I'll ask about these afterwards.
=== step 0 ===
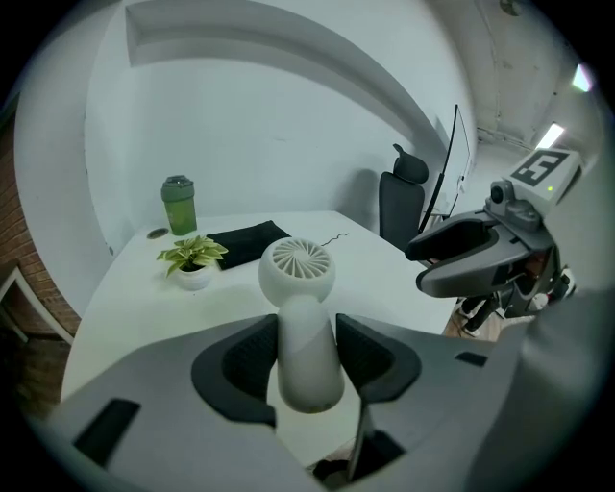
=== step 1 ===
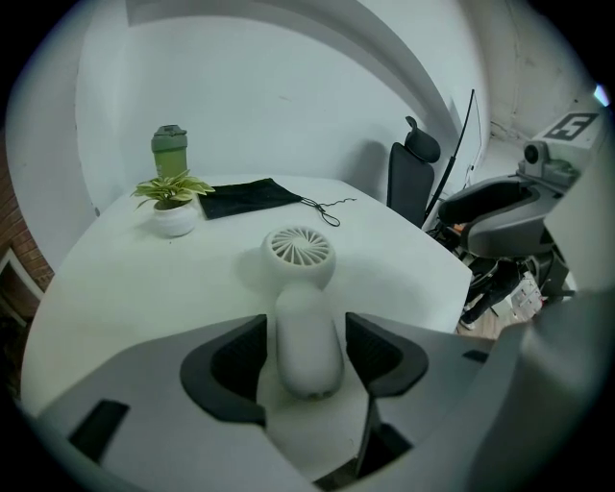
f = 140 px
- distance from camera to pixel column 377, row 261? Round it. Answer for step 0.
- 36 centimeters.
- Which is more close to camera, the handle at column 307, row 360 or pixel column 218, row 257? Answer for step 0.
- The handle at column 307, row 360.
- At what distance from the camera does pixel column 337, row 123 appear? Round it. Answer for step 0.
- 55 centimeters.
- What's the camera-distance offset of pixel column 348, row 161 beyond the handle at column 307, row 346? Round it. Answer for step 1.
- 58 centimeters.
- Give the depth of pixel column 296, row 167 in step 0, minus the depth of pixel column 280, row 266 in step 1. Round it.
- 46 centimeters.
